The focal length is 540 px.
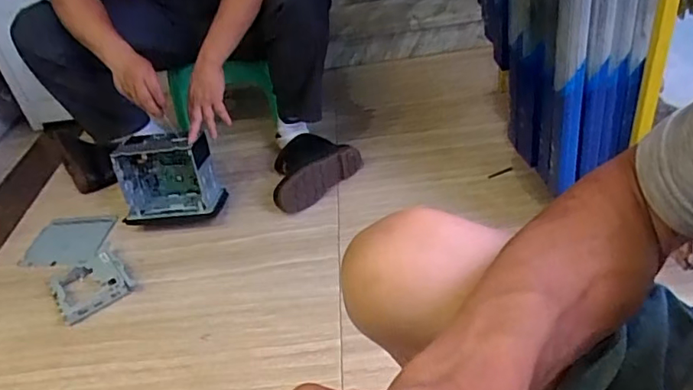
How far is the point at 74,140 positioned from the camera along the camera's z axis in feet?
4.263

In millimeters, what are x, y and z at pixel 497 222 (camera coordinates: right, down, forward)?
(303, 54, 1089)

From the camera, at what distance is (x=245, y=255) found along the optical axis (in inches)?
42.37

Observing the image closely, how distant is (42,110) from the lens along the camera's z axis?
1.399 m

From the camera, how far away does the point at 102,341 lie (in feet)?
3.113

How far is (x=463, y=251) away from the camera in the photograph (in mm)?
380

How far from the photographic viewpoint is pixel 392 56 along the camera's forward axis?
1.524 m

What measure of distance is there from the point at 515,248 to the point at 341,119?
1050mm

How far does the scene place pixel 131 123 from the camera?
3.897 feet

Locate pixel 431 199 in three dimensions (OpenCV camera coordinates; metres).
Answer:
(0.180, 0.009, 1.145)

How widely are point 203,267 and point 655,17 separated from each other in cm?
85.6

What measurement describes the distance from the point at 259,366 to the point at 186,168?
0.483 m

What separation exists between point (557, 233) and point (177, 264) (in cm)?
88.7

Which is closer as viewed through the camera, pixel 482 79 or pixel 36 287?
pixel 36 287

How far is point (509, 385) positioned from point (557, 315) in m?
0.056

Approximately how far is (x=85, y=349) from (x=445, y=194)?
0.743m

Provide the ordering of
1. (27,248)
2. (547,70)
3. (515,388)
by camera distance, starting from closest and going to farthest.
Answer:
(515,388) → (547,70) → (27,248)

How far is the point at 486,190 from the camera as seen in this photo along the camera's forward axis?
1139 millimetres

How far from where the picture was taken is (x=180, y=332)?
0.949 metres

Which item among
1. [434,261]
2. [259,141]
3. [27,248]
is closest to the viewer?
[434,261]

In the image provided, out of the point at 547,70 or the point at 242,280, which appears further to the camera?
the point at 242,280

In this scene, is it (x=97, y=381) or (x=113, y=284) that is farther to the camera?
(x=113, y=284)

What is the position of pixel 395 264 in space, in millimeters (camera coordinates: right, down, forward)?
(34, 48, 376)
